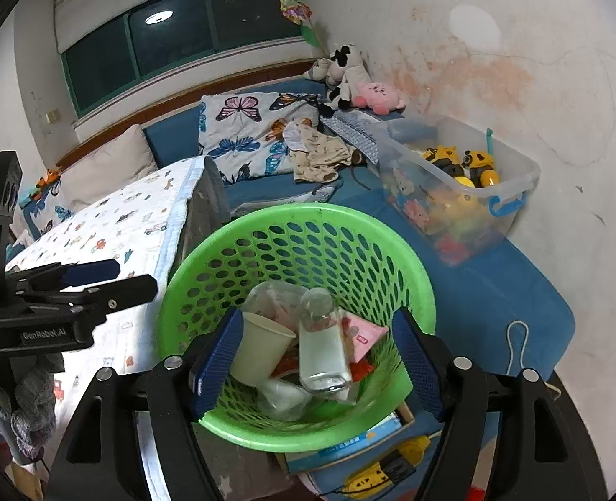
**the depth at the green perforated basket at 215,241? Roughly is fine. Reply in plain English.**
30 cm, roughly.

**From this vantage point, how far off is the pink wrapper at 366,335? Roughly is fine. Reply in plain English.**
31 cm or so.

**Of the cream paper cup at 261,350 and the yellow toy at 489,178, which one is farther from the camera? Reply in plain English.**
It would be the yellow toy.

**Which object has the greater depth, the spot at pixel 287,91 or the spot at pixel 493,279? Reply in plain English.**
The farther one is the spot at pixel 287,91.

